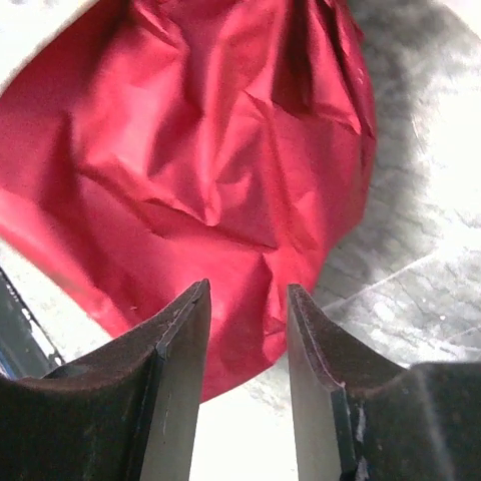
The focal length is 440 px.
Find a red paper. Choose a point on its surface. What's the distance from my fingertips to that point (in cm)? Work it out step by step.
Where the fingertips would meet: at (245, 293), depth ≈ 14.9 cm
Red paper: at (167, 164), depth ≈ 17.7 cm
Forward = object depth - fingertip depth = 17.7 - 14.9 = 2.8 cm
Right of the fingertips ≈ -3.3 cm
Down from the fingertips ≈ -4.9 cm
Distance = √(forward² + right² + down²) = √(2.8² + (-3.3)² + (-4.9)²) = 6.5 cm
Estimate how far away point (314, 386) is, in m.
0.068
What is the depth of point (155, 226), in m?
0.180
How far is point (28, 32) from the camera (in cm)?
32.0
